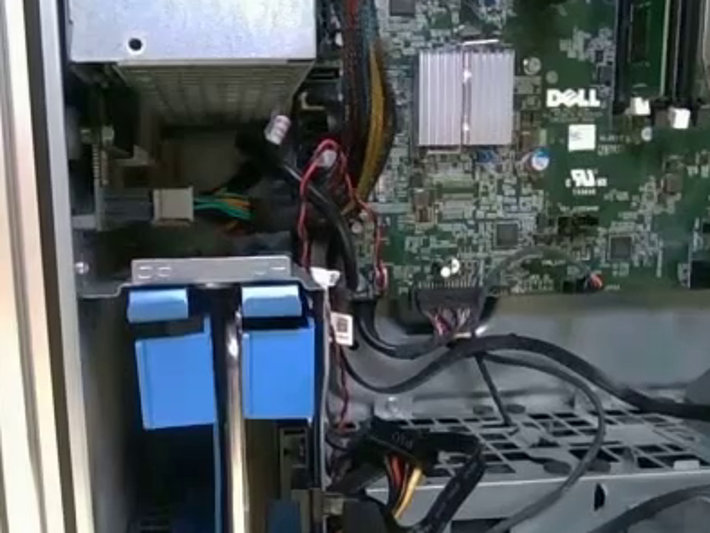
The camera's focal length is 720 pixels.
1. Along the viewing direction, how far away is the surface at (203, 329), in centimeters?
20.0 centimeters.
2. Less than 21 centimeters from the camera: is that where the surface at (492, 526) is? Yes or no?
No.
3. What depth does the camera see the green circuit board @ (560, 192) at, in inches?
14.1 inches.
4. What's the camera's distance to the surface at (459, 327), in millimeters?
351 millimeters.
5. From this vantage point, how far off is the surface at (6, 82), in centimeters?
33.0 centimeters.
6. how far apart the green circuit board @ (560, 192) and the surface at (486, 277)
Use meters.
0.054 meters.
